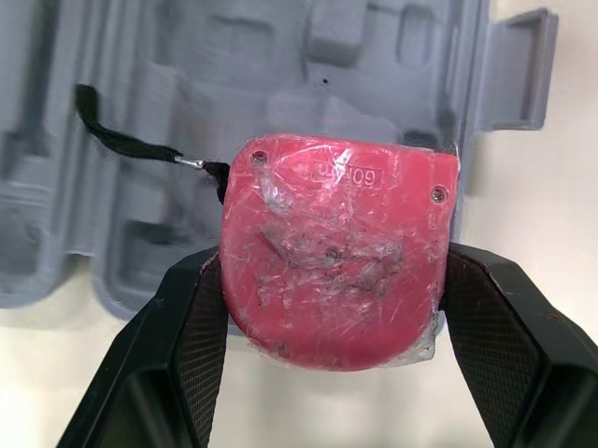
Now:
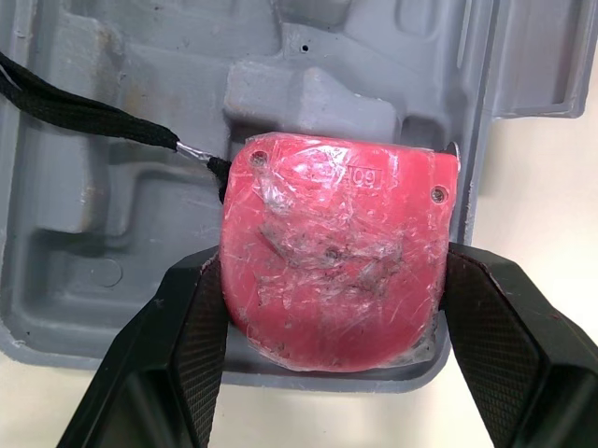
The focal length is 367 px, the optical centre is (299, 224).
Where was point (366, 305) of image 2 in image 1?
moved
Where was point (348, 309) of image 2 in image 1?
moved
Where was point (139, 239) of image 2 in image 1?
[199, 230]
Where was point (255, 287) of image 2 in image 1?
moved
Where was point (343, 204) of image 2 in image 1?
moved
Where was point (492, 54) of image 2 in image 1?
[473, 82]
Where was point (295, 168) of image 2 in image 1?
moved
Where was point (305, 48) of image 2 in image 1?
[325, 81]
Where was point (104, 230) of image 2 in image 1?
[171, 223]
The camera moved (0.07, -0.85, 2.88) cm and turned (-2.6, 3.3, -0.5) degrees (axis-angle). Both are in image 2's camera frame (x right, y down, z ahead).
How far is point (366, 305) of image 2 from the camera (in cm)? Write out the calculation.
Same point in image 1: it moved, so can't triangulate
Depth by eye: about 8.5 cm
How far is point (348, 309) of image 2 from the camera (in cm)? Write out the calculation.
Same point in image 1: it moved, so can't triangulate
Depth by eye: about 8.4 cm
